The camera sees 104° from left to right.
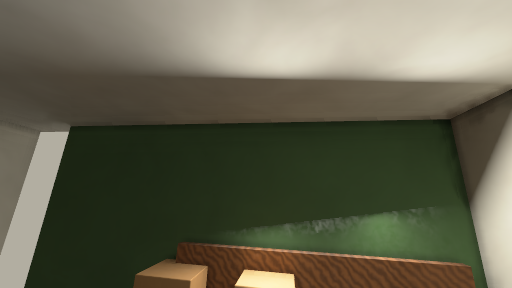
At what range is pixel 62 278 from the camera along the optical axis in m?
1.263

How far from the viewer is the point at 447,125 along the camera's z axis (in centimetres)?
115.7

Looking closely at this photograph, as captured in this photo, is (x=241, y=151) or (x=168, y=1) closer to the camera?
(x=168, y=1)

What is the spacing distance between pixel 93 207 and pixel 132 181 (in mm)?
313

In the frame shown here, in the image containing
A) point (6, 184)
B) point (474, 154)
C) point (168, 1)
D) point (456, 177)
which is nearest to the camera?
point (168, 1)

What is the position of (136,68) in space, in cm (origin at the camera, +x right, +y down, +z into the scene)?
(-47.8, -30.2, 80.4)

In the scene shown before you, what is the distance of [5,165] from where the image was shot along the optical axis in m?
1.506

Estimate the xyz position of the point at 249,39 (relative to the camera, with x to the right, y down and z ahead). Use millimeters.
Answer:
(-20, -329, 633)

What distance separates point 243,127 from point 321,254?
2.805 ft

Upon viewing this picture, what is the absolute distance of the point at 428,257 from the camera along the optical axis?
1011 millimetres

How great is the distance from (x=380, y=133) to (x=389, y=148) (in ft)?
0.327

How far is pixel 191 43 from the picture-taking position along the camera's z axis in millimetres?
659

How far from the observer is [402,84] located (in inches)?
33.16

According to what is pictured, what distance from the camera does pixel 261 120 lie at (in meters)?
1.297

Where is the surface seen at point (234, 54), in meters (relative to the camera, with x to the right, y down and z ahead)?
(-0.075, -0.313, 0.703)

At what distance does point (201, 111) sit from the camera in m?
1.193

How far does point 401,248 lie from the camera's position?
40.84 inches

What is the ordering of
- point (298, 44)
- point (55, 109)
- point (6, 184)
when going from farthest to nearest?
point (6, 184)
point (55, 109)
point (298, 44)

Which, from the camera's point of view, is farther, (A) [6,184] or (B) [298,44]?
(A) [6,184]

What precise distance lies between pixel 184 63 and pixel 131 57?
0.189m

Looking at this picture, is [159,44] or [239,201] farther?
[239,201]

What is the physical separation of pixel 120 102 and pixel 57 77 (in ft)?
0.874

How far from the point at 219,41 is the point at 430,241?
1.359m
